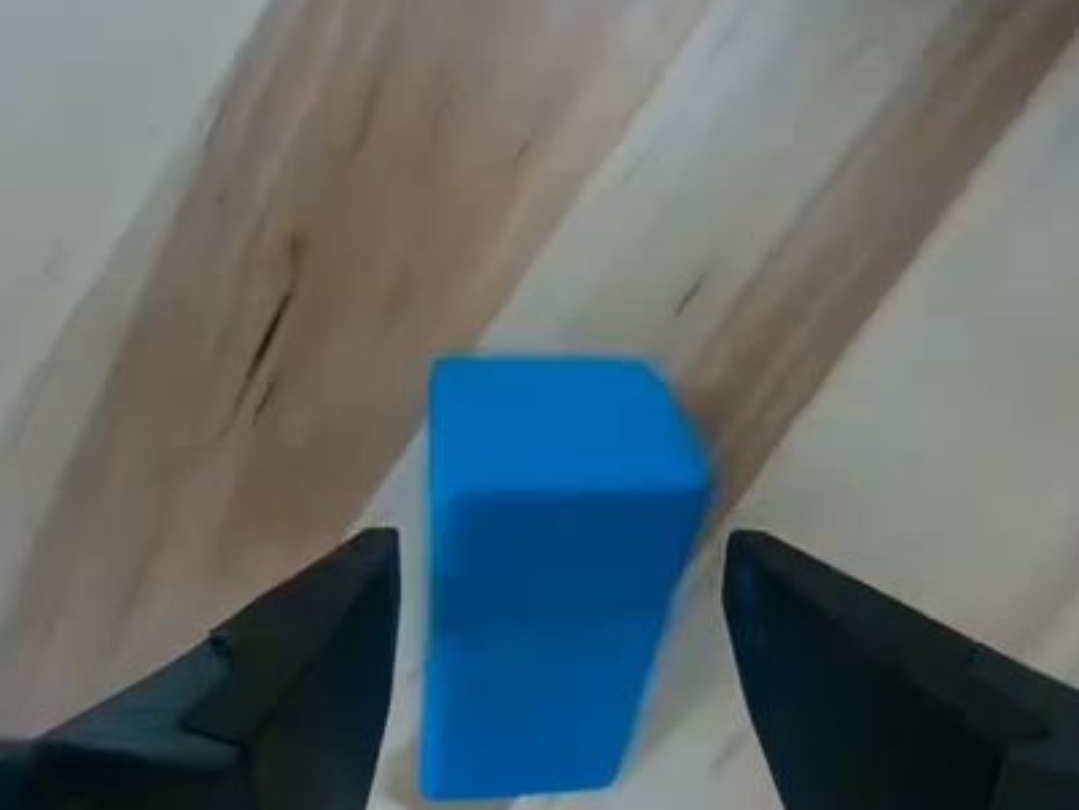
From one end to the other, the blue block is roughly 6.3 cm.
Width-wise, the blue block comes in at 3.0 cm.
